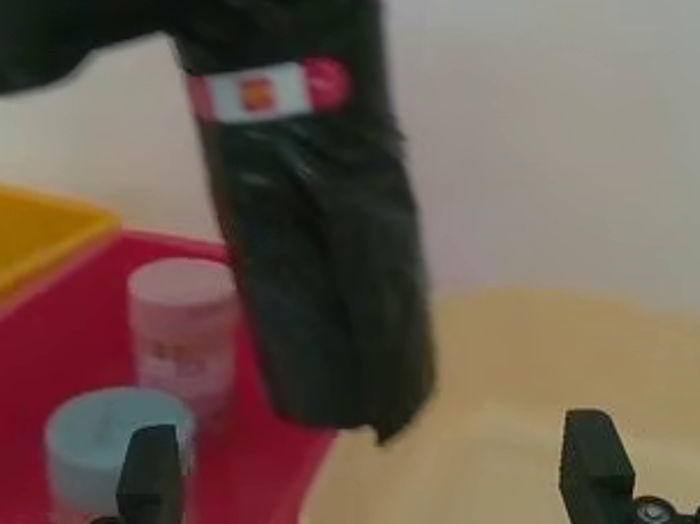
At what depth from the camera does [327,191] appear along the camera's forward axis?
7.77 inches

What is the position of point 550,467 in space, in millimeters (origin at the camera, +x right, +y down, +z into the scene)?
(98, 100, 450)

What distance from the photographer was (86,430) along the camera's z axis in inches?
12.14

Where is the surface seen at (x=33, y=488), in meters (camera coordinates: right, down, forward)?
(-0.140, 0.100, 0.400)

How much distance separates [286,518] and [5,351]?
182 millimetres

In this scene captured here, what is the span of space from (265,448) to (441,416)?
0.299 feet

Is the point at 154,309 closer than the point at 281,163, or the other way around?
the point at 281,163

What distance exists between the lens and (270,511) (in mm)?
403

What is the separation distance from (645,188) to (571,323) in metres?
0.08

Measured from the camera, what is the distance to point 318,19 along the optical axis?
0.600 feet

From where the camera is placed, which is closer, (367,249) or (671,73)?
(367,249)

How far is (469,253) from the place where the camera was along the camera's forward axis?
0.53 m

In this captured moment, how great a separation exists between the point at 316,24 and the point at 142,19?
0.114ft

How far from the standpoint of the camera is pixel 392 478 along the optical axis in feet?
1.35

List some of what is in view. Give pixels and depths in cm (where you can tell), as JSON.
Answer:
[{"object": "red-and-white label band", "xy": [267, 91]}, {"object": "garbage bag", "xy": [290, 161], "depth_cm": 19.4}]

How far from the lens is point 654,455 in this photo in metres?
0.46

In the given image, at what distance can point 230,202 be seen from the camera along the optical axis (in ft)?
0.67
